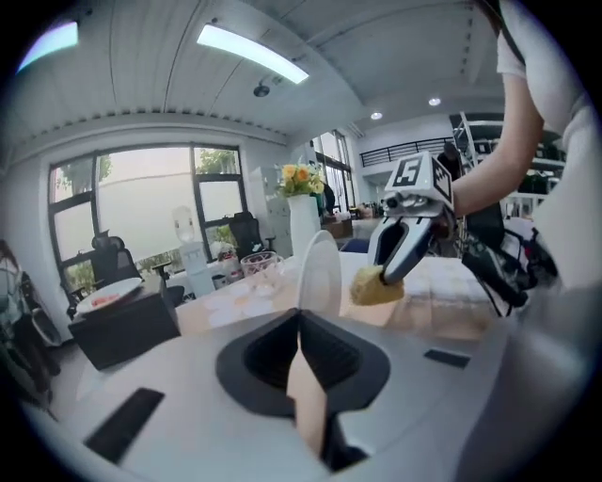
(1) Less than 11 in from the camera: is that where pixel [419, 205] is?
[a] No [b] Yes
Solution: [b] Yes
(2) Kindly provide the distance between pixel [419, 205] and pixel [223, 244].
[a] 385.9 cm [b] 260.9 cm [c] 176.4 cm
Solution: [b] 260.9 cm
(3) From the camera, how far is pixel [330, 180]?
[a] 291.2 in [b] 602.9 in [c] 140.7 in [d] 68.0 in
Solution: [c] 140.7 in
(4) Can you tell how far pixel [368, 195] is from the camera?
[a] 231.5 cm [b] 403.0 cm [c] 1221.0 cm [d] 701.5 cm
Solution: [b] 403.0 cm
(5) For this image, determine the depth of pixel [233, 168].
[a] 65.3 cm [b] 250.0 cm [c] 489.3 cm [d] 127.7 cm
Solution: [b] 250.0 cm
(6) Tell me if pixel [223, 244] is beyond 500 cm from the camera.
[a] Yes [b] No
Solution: [b] No
